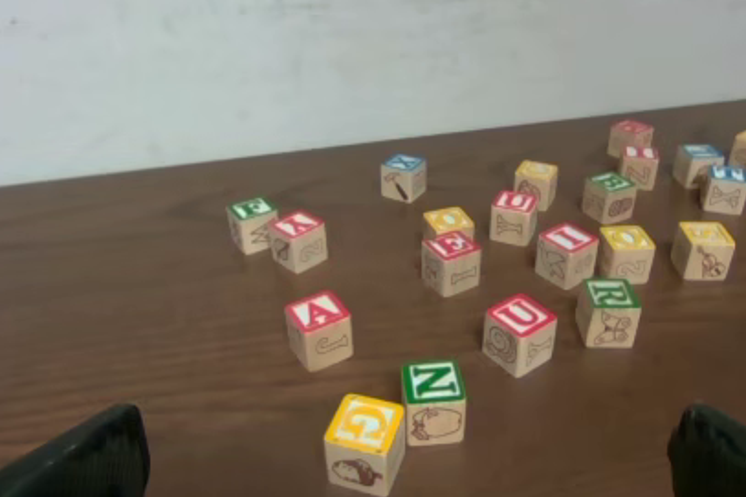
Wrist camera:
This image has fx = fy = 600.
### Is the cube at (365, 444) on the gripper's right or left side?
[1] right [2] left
2

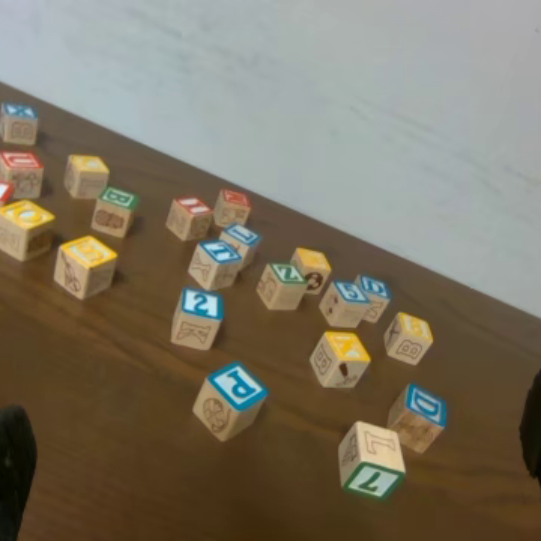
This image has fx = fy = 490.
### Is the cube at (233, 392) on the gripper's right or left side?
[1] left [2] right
1

